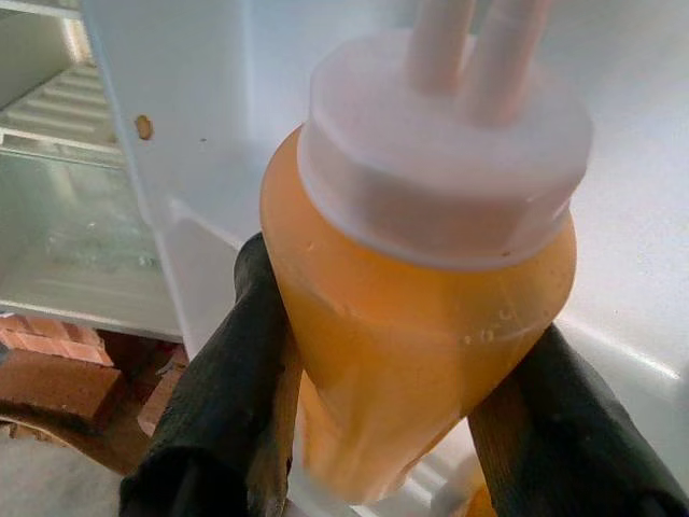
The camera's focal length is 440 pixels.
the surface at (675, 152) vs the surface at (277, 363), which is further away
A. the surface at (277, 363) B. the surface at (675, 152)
B. the surface at (675, 152)
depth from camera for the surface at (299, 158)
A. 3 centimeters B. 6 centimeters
B. 6 centimeters
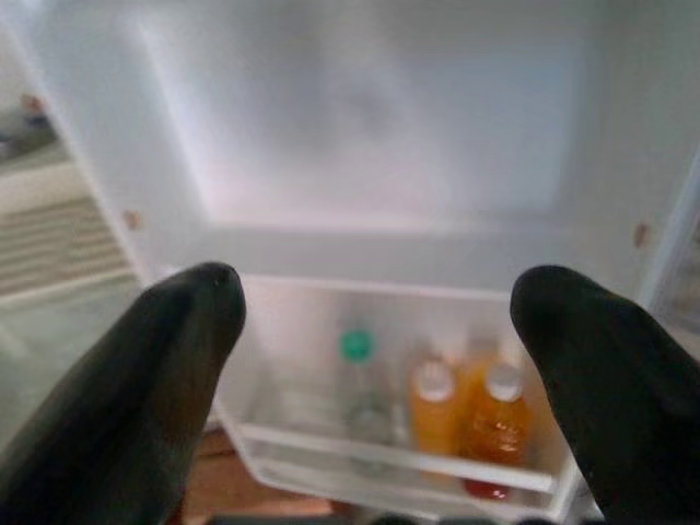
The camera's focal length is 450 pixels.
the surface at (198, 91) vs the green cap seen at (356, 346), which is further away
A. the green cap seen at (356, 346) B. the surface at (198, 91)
A. the green cap seen at (356, 346)
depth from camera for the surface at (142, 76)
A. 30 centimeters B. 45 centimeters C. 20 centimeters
A. 30 centimeters
